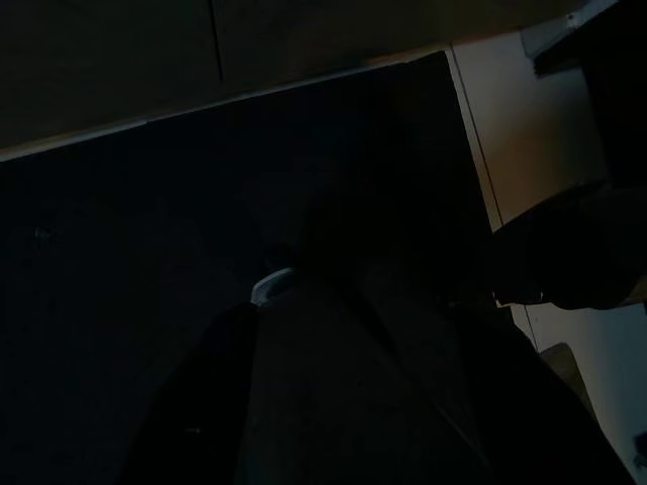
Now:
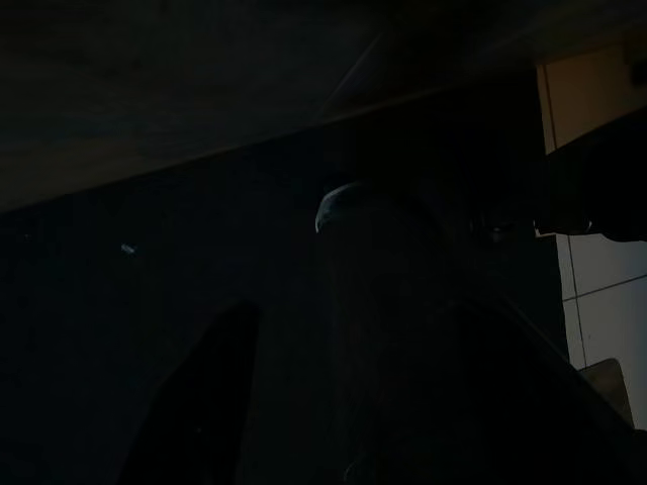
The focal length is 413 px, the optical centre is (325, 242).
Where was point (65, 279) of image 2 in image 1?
out of view
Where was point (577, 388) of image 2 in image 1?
on the gripper
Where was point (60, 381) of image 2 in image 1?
out of view
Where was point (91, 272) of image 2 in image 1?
out of view
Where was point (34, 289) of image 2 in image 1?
out of view
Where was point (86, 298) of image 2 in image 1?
out of view
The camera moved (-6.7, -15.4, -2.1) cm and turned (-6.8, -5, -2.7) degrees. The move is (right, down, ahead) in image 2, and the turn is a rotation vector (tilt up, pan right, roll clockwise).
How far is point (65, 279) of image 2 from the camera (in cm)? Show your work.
Same point in image 1: out of view, so can't triangulate
Depth by eye ≈ 58.1 cm
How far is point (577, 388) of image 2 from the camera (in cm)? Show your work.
Same point in image 1: it moves with the camera, so can't triangulate
Depth by eye ≈ 7.5 cm
